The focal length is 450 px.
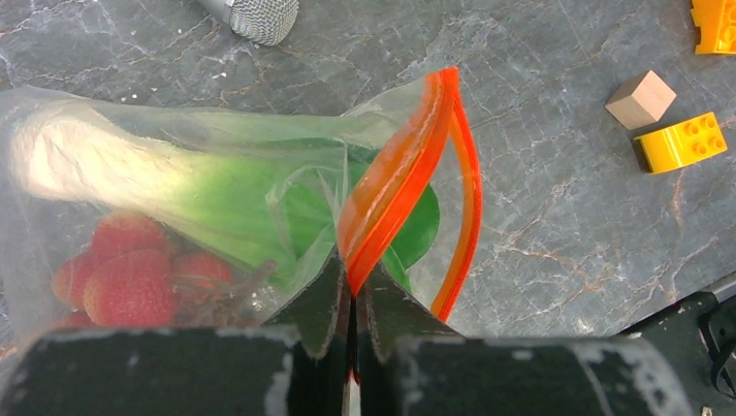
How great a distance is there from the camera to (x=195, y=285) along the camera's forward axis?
27.8 centimetres

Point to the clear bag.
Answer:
(30, 225)

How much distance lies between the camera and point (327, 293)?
99mm

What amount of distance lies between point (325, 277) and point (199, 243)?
194 millimetres

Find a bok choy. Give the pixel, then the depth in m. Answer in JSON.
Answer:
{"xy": [195, 188], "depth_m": 0.278}

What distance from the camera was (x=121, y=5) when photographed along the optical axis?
298 millimetres

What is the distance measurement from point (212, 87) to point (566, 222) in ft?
0.931

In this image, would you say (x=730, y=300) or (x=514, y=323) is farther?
(x=730, y=300)

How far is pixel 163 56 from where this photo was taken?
0.301 metres

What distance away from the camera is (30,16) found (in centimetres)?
28.6

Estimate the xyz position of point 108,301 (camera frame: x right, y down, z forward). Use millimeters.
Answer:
(-158, 57, 269)

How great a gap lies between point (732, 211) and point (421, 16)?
31.3cm

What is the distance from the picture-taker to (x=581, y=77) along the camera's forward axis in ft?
1.199

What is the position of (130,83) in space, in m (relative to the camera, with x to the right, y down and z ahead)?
(-0.161, -0.085, 0.295)

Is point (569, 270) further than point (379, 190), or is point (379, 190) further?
point (569, 270)

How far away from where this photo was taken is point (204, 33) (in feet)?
1.010

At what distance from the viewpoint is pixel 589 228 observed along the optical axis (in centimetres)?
35.5

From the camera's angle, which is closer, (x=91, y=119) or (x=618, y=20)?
(x=91, y=119)

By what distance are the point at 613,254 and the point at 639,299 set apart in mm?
42

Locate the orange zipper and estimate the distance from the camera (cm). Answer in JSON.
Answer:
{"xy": [402, 166], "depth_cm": 12.3}
